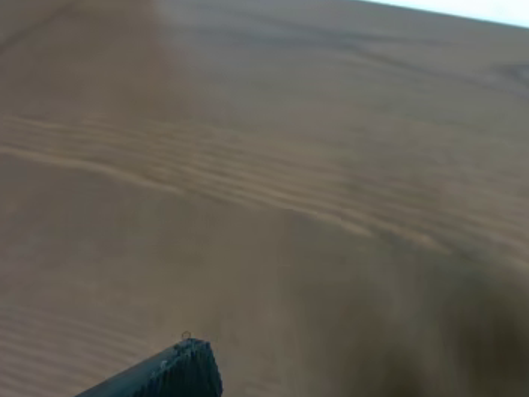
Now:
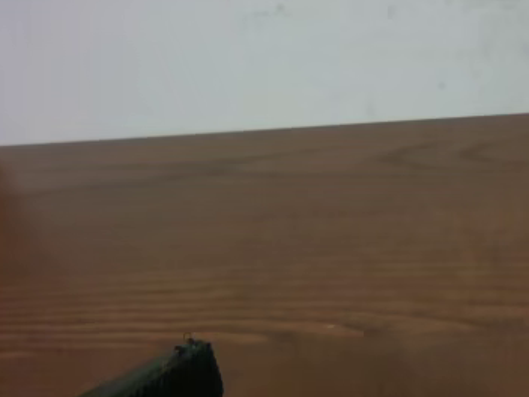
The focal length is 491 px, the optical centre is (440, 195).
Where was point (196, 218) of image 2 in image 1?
[317, 93]
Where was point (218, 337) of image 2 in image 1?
[331, 221]
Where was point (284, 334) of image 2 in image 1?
[386, 234]
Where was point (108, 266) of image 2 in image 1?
[242, 125]
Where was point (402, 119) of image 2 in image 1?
[524, 26]
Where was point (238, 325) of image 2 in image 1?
[348, 214]
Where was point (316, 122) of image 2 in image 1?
[438, 8]
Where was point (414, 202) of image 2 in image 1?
[519, 128]
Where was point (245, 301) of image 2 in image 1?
[356, 192]
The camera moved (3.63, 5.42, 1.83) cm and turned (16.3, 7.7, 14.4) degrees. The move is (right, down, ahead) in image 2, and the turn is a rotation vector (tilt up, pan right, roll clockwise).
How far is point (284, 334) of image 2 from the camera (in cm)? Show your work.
Match in image 1: (386, 234)
Lens distortion: small
Without the rotation = (386, 234) rotated by (-16.3, -7.7, -14.4) degrees = (343, 406)
Parallax in y = 406 - 334 = 72 px
Pixels from centre = 406 - 195 = 211 px
Depth = (focal length * move down - pixels from centre * move ahead) / parallax = (491 * 5.42 - 211 * 1.83) / 72 = (2661.22 - 386.13) / 72 = 2275.09 / 72 = 31.6 cm
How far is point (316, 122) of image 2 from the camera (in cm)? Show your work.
Match in image 1: (438, 8)
Lens distortion: small
Without the rotation = (438, 8) rotated by (-16.3, -7.7, -14.4) degrees = (347, 167)
Parallax in y = 167 - 122 = 45 px
Pixels from centre = 167 - 195 = -28 px
Depth = (focal length * move down - pixels from centre * move ahead) / parallax = (491 * 5.42 - (-28) * 1.83) / 45 = (2661.22 - (-51.24)) / 45 = 2712.46 / 45 = 60.3 cm
